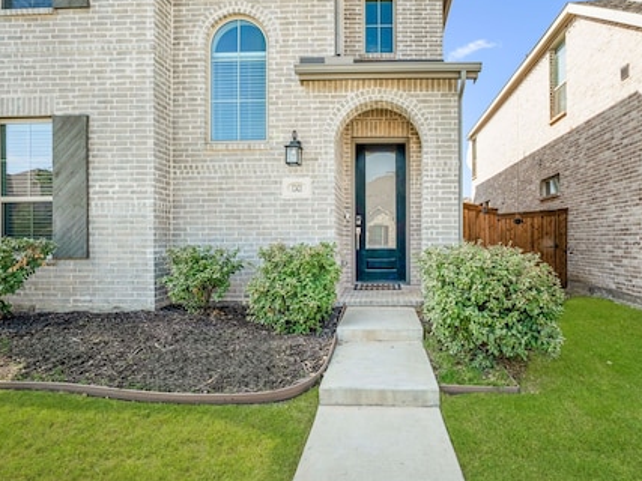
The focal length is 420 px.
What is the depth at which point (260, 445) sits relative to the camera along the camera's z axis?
3.06m

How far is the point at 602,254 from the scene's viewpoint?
7.24 meters

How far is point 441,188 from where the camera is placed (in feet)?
19.7

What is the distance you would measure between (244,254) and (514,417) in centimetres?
452

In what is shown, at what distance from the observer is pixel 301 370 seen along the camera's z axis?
13.4 feet

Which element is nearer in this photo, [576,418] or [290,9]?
[576,418]

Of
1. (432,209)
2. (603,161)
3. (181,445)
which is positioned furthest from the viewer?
(603,161)

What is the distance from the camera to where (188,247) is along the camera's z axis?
6157 mm

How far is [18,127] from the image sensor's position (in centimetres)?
679

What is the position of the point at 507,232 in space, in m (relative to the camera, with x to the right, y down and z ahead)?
(4.57, -0.21, 9.61)

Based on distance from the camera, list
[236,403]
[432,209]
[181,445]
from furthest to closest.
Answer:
[432,209], [236,403], [181,445]

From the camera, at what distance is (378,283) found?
740cm

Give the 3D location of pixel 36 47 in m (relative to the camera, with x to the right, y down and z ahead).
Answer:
(-3.95, -2.75, 6.60)

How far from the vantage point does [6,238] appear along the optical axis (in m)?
6.12

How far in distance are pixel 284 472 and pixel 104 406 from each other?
1793 mm

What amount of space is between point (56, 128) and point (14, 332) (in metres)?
2.84

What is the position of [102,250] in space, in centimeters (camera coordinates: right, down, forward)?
(-299, 13, 642)

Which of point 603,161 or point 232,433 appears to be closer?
point 232,433

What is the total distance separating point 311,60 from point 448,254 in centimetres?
378

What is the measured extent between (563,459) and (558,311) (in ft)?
5.04

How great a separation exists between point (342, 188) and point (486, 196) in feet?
37.1

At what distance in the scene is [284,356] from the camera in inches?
172

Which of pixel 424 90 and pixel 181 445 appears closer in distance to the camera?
pixel 181 445
